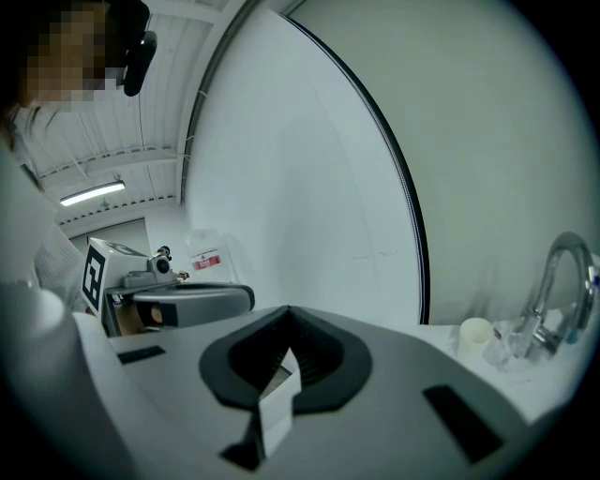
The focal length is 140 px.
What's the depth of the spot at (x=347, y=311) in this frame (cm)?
It's 39.3cm away.
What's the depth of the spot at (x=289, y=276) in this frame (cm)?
It's 55.1cm away.
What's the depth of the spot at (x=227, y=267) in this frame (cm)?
It's 93.1cm away.
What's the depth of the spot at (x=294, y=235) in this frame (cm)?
It's 47.8cm away.
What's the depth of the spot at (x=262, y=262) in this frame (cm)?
It's 66.7cm away.
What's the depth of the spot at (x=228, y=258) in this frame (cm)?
It's 97.9cm away.
